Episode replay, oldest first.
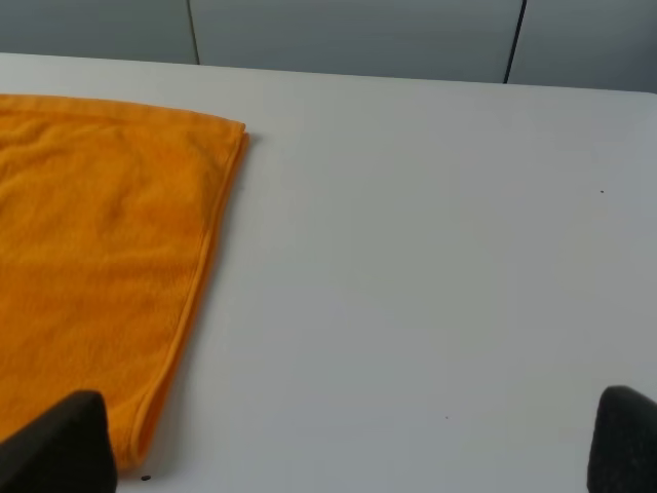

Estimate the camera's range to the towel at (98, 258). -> ~45.3 centimetres
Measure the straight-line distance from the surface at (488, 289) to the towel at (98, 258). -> ~28.4 centimetres
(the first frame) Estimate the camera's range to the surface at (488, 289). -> ~45.9 centimetres
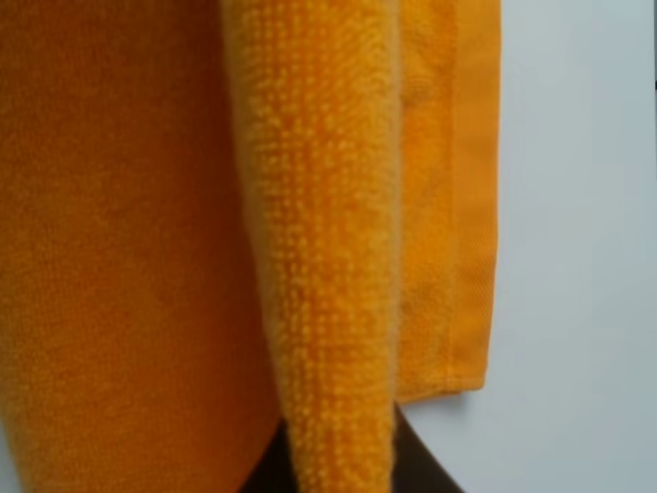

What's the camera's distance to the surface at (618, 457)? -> ~30.7 centimetres
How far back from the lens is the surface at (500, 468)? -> ~27.4 centimetres
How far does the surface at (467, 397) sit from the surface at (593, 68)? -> ~14.4 centimetres
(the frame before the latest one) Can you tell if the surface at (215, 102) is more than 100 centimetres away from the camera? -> no
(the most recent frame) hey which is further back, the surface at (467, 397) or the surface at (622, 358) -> the surface at (622, 358)
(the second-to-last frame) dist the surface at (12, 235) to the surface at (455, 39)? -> ~49.4 centimetres
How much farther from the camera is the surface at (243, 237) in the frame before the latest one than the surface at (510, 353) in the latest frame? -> 21.5 centimetres
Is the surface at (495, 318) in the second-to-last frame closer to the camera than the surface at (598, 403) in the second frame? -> no
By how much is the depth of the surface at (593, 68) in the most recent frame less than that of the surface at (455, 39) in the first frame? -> 44.3 centimetres
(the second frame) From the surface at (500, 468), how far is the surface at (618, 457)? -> ~7.4 centimetres
